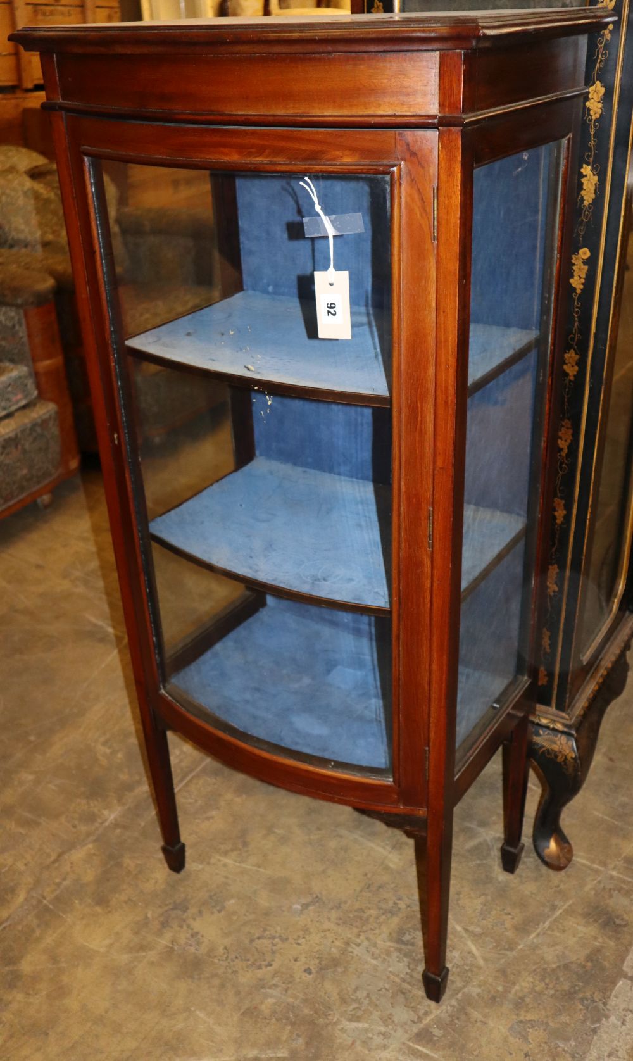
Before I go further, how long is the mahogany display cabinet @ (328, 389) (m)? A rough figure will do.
The real-world length of the mahogany display cabinet @ (328, 389) comes to approximately 1.1 meters.

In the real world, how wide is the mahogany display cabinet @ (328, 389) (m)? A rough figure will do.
The real-world width of the mahogany display cabinet @ (328, 389) is close to 0.5 meters.

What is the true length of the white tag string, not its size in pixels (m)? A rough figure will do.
The span of the white tag string along its longest direction is 0.1 meters.

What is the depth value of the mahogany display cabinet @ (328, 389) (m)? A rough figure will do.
The mahogany display cabinet @ (328, 389) lies at roughly 1.6 meters from the camera.

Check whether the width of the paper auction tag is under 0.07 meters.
Yes

